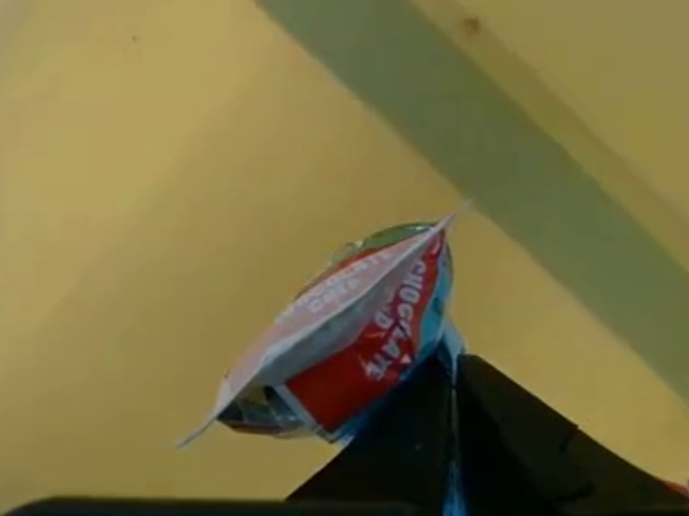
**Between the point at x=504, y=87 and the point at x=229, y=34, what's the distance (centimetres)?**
Going straight from the point at x=504, y=87 to the point at x=229, y=34 covers 6.8 centimetres.

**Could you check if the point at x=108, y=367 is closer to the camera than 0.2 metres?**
yes

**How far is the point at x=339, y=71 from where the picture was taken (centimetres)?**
Measured from the camera, the point at x=339, y=71 is 14.0 centimetres away.

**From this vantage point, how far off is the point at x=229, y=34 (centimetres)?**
In camera coordinates, the point at x=229, y=34 has a depth of 13.8 centimetres.

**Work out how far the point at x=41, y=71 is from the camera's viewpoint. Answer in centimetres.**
The point at x=41, y=71 lies at roughly 13.6 centimetres from the camera.

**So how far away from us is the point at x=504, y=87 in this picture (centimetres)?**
From where the picture was taken, the point at x=504, y=87 is about 14.3 centimetres away.

